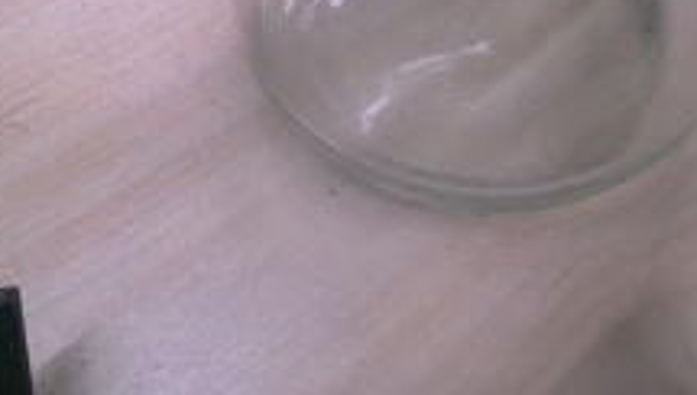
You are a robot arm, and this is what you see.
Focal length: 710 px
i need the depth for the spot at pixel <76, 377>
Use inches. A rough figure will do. 4 inches
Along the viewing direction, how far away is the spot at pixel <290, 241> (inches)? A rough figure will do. 4 inches
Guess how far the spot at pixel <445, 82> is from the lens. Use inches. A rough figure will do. 5 inches
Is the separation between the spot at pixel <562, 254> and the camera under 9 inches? yes
